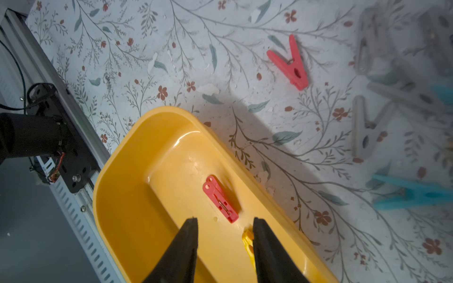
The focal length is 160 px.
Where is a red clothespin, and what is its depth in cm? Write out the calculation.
Pixel: (220, 198)
Opposite edges: (206, 179), (236, 220)
Size in pixels = sqrt((236 - 206)^2 + (220 - 179)^2) = 51 px
Physical size ≈ 5.8 cm
Distance = focal length * physical size / size in pixels = 160 * 5.8 / 51 = 18.2 cm
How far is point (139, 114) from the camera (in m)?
0.244
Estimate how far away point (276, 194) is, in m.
0.183
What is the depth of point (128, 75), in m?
0.250
